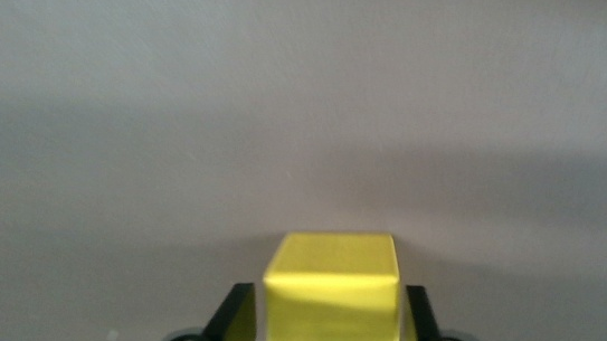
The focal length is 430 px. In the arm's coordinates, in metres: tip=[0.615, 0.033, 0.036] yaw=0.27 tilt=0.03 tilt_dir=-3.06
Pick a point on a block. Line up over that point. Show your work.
Block: pixel (334, 330)
Where the gripper would land: (332, 309)
Error right in the image ≈ 0.001 m
Error up in the image ≈ -0.002 m
Image right, in the arm's axes = (cos(yaw), sin(yaw)) = (cos(0.27), sin(0.27)) = (0.964, 0.267)
Image up, in the arm's axes = (-sin(yaw), cos(yaw)) = (-0.267, 0.964)
Move = error right * image right + error up * image up = 0.001 * (0.964, 0.267) + (-0.002) * (-0.267, 0.964) = (0.001, -0.002) m
New position = tip + move = (0.615, 0.033) + (0.001, -0.002) = (0.616, 0.031) m
Length of the move = sqrt(0.001^2 + (-0.002)^2) = 0.002 m
Lined up to begin with (within 0.02 m)? 0.002 < 0.02, so yes
